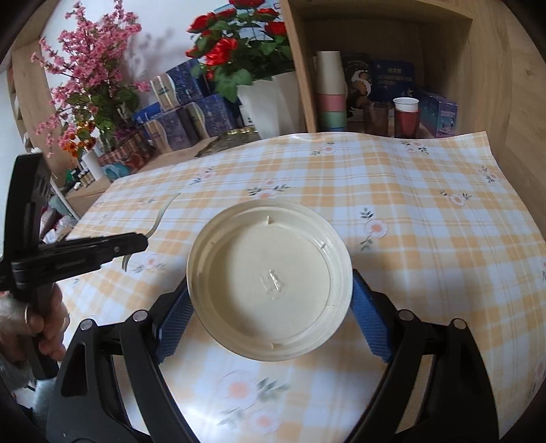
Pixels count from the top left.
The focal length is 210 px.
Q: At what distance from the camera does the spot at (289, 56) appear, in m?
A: Estimated at 0.352 m.
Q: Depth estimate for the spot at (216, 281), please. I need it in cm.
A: 11.2 cm or so.
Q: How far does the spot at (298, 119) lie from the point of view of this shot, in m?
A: 0.482 m or so.
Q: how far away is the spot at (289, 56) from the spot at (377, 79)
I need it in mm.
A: Around 339 mm, point to point.
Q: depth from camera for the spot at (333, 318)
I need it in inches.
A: It's about 3.7 in away.
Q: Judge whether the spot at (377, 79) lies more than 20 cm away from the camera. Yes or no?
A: yes
